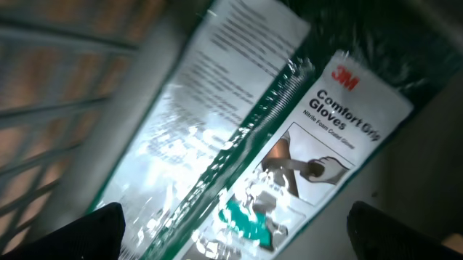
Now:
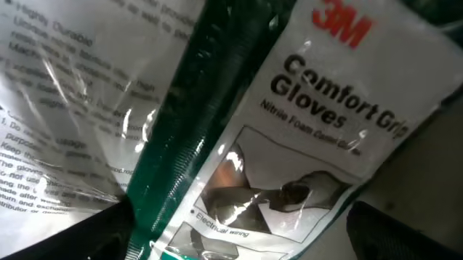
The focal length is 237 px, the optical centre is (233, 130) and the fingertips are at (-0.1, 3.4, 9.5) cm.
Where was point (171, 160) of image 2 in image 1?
[249, 138]
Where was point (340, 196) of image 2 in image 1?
[342, 176]
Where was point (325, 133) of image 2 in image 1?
[334, 131]
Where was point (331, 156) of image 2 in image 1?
[338, 147]
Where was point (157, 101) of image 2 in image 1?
[251, 103]
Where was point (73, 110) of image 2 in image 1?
[206, 103]
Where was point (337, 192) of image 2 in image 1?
[341, 173]
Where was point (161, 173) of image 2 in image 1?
[241, 145]
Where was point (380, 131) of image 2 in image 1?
[363, 134]
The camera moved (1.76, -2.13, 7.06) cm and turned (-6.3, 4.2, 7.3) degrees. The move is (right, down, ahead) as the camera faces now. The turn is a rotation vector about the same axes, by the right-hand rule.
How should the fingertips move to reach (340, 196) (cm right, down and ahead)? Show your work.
Match in image 1: (342, 176)
Lens distortion: small
With the camera's turn undone = (342, 176) rotated by (6.3, -4.2, -7.3) degrees = (324, 136)
Disparity in y = 136 - 196 = -60 px
Pixels from centre = 136 - 130 = 6 px
Depth = (focal length * move down - pixels from centre * move ahead) / disparity = (237 * (-2.13) - 6 * 7.06) / (-60) = (-504.81 - 42.36) / (-60) = -547.17 / (-60) = 9.1 cm
Right of the camera = (x - centre x) * depth / focal length = (340 - 233) * 9.1 / 237 = 4.1 cm
Down from the camera = (y - centre y) * depth / focal length = (196 - 130) * 9.1 / 237 = 2.5 cm
Offset = (right, down, depth) - fingertips = (4.1, 2.5, 9.1) - (-0.1, 3.4, 9.5) = (4.2, -0.9, -0.4) cm
Would closing now pinch that exact spot? maybe
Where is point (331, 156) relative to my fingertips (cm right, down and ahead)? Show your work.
Match in image 1: (338, 147)
Lens distortion: small
With the camera's turn undone = (338, 147) rotated by (6.3, -4.2, -7.3) degrees = (318, 109)
Disparity in y = 109 - 156 = -47 px
Pixels from centre = 109 - 130 = -21 px
Depth = (focal length * move down - pixels from centre * move ahead) / disparity = (237 * (-2.13) - (-21) * 7.06) / (-47) = (-504.81 - (-148.26)) / (-47) = -356.55 / (-47) = 7.6 cm
Right of the camera = (x - centre x) * depth / focal length = (331 - 233) * 7.6 / 237 = 3.1 cm
Down from the camera = (y - centre y) * depth / focal length = (156 - 130) * 7.6 / 237 = 0.8 cm
Offset = (right, down, depth) - fingertips = (3.1, 0.8, 7.6) - (-0.1, 3.4, 9.5) = (3.2, -2.6, -1.9) cm
Would closing now pinch that exact spot? no
